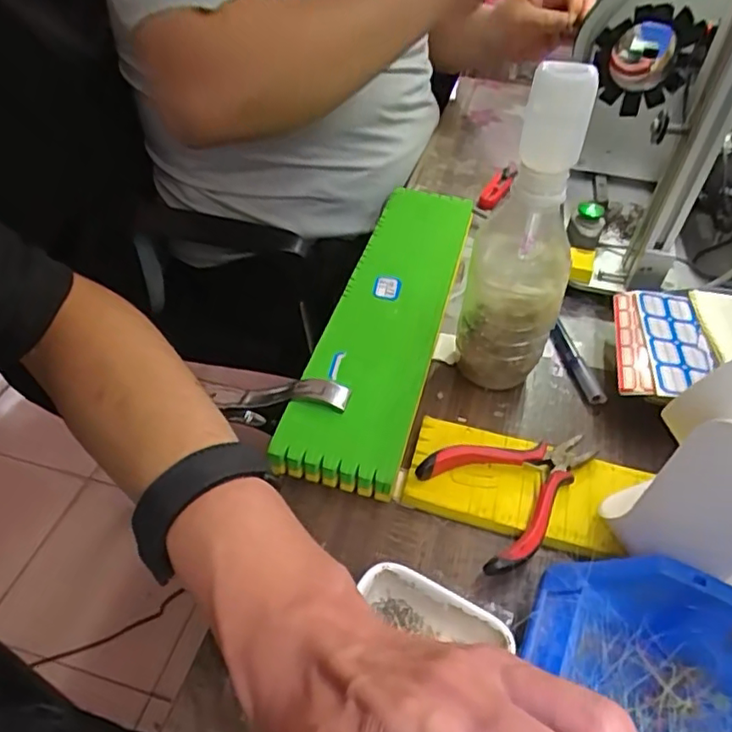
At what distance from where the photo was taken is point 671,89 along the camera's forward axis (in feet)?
1.78

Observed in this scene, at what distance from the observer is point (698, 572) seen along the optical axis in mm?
262

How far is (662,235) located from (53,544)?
1170mm

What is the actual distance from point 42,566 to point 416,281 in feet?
3.42

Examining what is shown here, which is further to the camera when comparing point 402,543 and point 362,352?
point 362,352

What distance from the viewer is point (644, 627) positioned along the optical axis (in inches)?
11.07

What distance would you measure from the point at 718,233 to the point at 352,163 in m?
0.38

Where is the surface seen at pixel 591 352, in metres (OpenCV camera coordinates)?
(0.179, -0.011, 0.474)

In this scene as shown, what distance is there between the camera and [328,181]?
2.214 ft

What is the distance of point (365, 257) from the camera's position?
523 mm

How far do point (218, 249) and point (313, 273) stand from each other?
0.429 feet

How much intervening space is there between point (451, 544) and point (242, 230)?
45.5cm

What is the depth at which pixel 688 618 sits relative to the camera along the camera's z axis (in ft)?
0.88

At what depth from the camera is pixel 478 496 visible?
1.196 ft

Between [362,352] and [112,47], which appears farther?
[112,47]

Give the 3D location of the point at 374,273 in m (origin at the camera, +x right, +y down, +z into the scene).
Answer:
(0.007, -0.076, 0.493)

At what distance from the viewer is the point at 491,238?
0.42 meters

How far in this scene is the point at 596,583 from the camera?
28.7 cm

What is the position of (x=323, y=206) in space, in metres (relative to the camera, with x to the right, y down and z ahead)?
(-0.048, -0.181, 0.678)

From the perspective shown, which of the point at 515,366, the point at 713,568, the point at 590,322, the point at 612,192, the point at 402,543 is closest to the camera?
the point at 713,568

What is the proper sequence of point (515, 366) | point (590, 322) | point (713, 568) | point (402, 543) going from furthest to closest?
point (590, 322)
point (515, 366)
point (402, 543)
point (713, 568)

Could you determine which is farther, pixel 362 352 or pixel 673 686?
pixel 362 352

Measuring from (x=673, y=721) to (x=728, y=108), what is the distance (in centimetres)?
34.9
